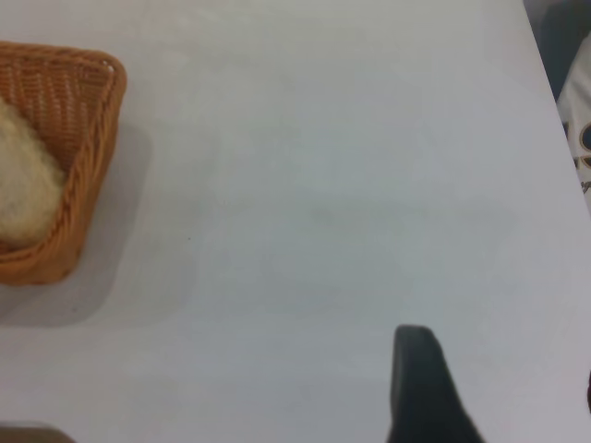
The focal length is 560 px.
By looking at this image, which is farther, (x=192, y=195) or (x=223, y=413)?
(x=192, y=195)

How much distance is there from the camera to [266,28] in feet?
2.002

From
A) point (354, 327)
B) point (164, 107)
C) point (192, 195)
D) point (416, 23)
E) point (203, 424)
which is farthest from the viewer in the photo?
point (416, 23)

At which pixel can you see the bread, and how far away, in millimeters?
[23,189], 416 millimeters

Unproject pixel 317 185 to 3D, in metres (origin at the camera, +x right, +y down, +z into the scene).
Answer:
(0.024, -0.037, 0.508)

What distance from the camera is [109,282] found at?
446 mm

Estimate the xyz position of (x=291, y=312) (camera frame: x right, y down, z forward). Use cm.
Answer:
(0.0, 6.8, 44.3)

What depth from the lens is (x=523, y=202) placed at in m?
0.514

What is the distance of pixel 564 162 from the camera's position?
21.30 inches

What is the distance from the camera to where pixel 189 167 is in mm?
509

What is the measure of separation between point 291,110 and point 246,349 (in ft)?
0.807

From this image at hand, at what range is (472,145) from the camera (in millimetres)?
544

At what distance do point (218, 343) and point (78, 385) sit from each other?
0.336 feet

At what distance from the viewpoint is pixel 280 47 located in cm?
59.7

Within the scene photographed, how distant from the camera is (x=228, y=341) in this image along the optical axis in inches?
16.84

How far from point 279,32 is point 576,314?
15.75 inches

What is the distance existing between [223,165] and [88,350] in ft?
0.643

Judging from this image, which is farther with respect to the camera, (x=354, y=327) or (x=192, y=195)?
(x=192, y=195)
